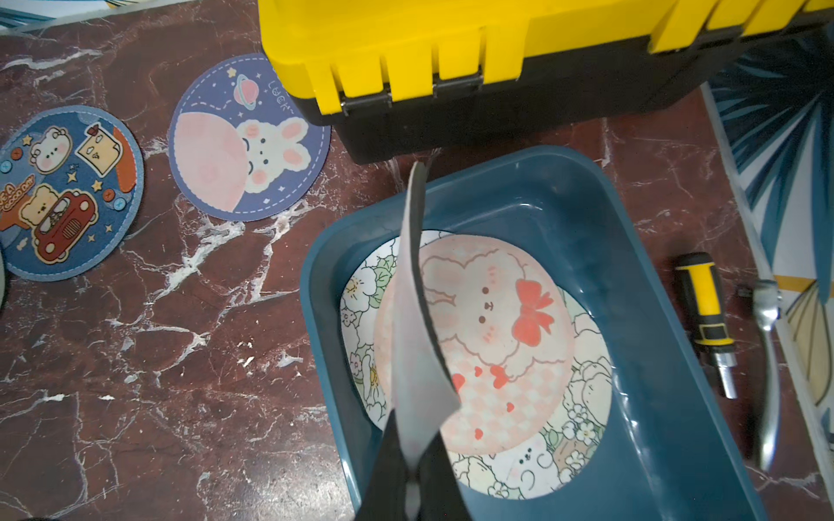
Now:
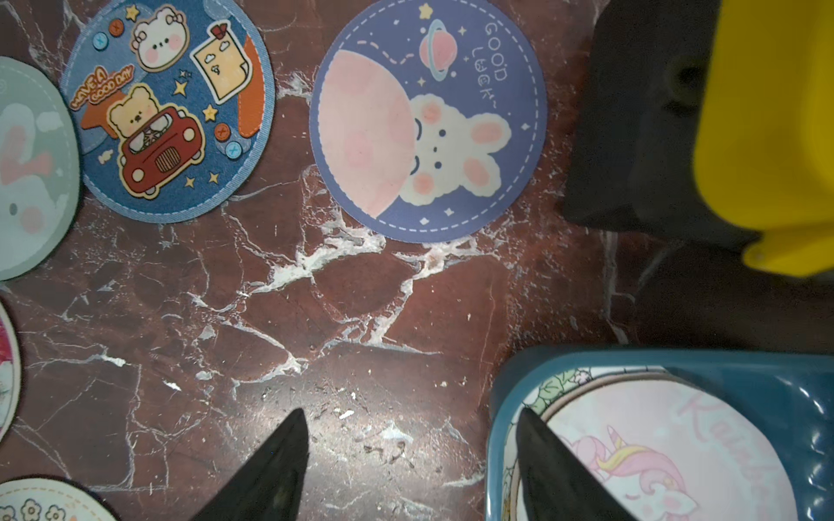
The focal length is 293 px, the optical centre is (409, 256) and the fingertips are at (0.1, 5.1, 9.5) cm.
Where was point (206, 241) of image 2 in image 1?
[113, 275]
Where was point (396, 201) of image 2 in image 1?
[243, 195]
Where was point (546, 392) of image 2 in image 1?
[381, 281]
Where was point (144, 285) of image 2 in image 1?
[70, 328]
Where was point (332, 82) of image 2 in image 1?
[180, 135]
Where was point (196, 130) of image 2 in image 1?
[89, 201]
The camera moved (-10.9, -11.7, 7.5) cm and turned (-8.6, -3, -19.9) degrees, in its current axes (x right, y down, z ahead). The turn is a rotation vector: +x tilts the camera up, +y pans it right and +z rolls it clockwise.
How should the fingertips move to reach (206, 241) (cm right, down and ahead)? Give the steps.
Match in image 1: (113, 275)
Lens distortion: small
Without the rotation = (113, 275) rotated by (8.6, 3, 19.9) degrees = (153, 135)
Disparity in y = 135 − 241 = -106 px
Pixels from centre = 135 − 256 = -121 px
Depth = (focal length × move down − pixels from centre × move ahead) / disparity = (293 × (-11.7) − (-121) × 7.5) / (-106) = (-3428.1 − (-907.5)) / (-106) = -2520.6 / (-106) = 23.8 cm
Right of the camera = (x − centre x) × depth / focal length = (206 − 409) × 23.8 / 293 = -16.5 cm
Down from the camera = (y − centre y) × depth / focal length = (241 − 256) × 23.8 / 293 = -1.2 cm
Offset = (right, down, depth) − fingertips = (-16.5, -1.2, 23.8) − (0.1, 5.1, 9.5) = (-16.6, -6.3, 14.3) cm
Between the fingers? no
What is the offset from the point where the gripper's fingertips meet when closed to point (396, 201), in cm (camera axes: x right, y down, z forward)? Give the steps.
Match in image 1: (243, 195)
Lens distortion: small
Without the rotation = (243, 195) rotated by (8.6, 3, 19.9) degrees = (293, 97)
Disparity in y = 97 − 201 = -104 px
Pixels from centre = 97 − 256 = -159 px
Depth = (focal length × move down − pixels from centre × move ahead) / disparity = (293 × (-11.7) − (-159) × 7.5) / (-104) = (-3428.1 − (-1192.5)) / (-104) = -2235.6 / (-104) = 21.5 cm
Right of the camera ≈ -0.9 cm
Down from the camera ≈ -3.8 cm
Offset = (right, down, depth) − fingertips = (-0.9, -3.8, 21.5) − (0.1, 5.1, 9.5) = (-1.0, -8.9, 12.0) cm
Between the fingers? no
